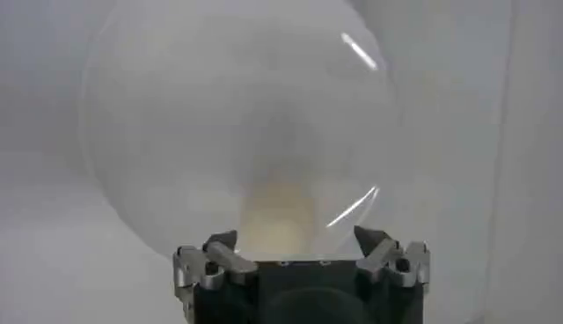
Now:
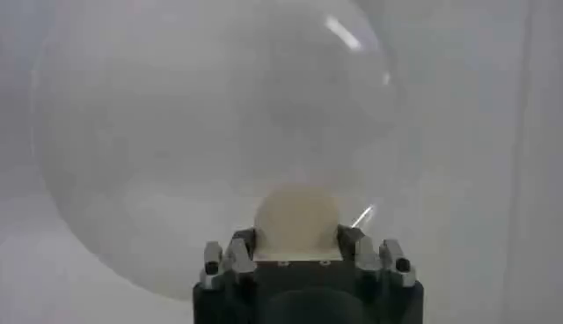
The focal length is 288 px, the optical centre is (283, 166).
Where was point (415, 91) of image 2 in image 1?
[410, 100]
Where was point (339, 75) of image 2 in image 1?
[344, 81]
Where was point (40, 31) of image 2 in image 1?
[88, 24]
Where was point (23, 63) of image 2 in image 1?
[71, 51]
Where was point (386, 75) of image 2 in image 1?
[385, 84]
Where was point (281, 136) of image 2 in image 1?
[291, 131]
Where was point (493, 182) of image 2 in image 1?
[474, 187]
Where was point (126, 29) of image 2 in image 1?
[164, 28]
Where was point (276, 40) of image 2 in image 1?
[292, 47]
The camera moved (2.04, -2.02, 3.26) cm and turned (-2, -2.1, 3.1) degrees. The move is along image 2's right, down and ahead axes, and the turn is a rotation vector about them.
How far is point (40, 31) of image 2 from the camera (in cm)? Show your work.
In image 1: (88, 24)
Lens distortion: small
Without the rotation = (88, 24) rotated by (2, 2.1, -3.1) degrees = (92, 25)
Disparity in x = 92 − 40 = 52 px
Pixels from centre = 92 − 283 = -191 px
Depth = (focal length × move right − pixels from centre × move ahead) / disparity = (288 × 2.04 − (-191) × 3.26) / 52 = (587.52 − (-622.66)) / 52 = 1210.18 / 52 = 23.3 cm
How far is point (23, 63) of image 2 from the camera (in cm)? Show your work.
In image 1: (71, 51)
Lens distortion: small
Without the rotation = (71, 51) rotated by (2, 2.1, -3.1) degrees = (78, 54)
Disparity in x = 78 − 23 = 55 px
Pixels from centre = 78 − 283 = -205 px
Depth = (focal length × move right − pixels from centre × move ahead) / disparity = (288 × 2.04 − (-205) × 3.26) / 55 = (587.52 − (-668.3)) / 55 = 1255.82 / 55 = 22.8 cm
